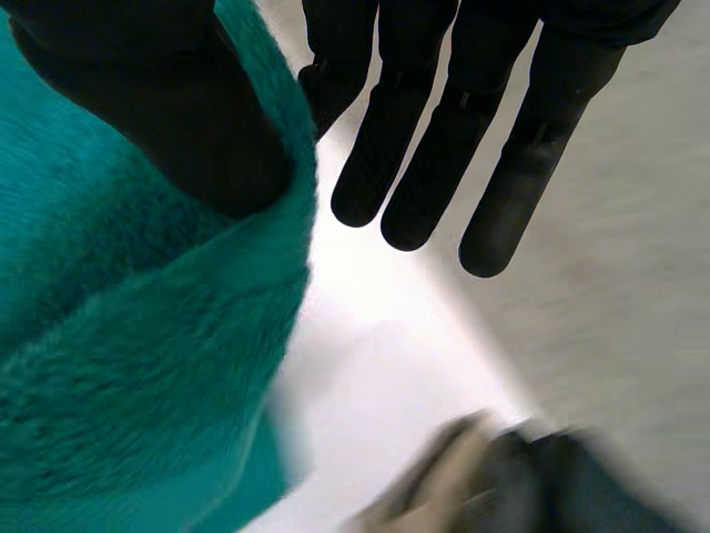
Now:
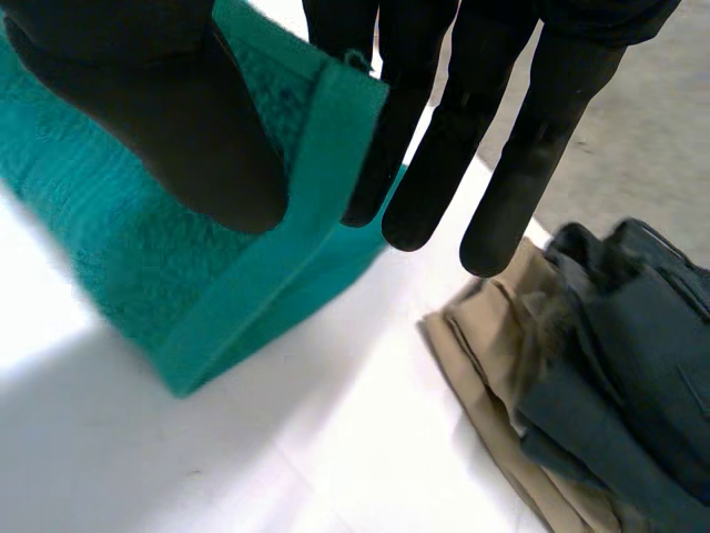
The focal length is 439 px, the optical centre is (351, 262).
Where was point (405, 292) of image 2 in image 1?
[344, 476]
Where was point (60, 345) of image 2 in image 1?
out of view
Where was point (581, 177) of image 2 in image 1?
[551, 334]
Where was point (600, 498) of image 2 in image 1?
out of view
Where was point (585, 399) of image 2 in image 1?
out of view
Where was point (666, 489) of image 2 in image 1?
out of view
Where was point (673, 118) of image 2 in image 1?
[641, 298]
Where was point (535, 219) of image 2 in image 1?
[502, 365]
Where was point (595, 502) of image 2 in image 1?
out of view
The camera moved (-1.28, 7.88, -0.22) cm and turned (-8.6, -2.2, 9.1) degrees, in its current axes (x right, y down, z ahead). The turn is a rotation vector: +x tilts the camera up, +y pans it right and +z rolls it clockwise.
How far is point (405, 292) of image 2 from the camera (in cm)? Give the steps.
Match in image 1: (344, 476)
Lens distortion: small
Corrected for the turn = (344, 476) rotated by (8.6, 2.2, -9.1) degrees = (388, 397)
Disparity in y = 397 - 292 = 105 px
Pixels from centre = 397 - 262 = 135 px
Depth = (focal length · move down - pixels from centre · move ahead) / disparity = (439 · 7.88 - 135 · (-0.22)) / 105 = (3459.32 - (-29.7)) / 105 = 3489.02 / 105 = 33.2 cm
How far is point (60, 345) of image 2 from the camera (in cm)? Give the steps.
Match in image 1: out of view, so can't triangulate
Depth ≈ 17.2 cm
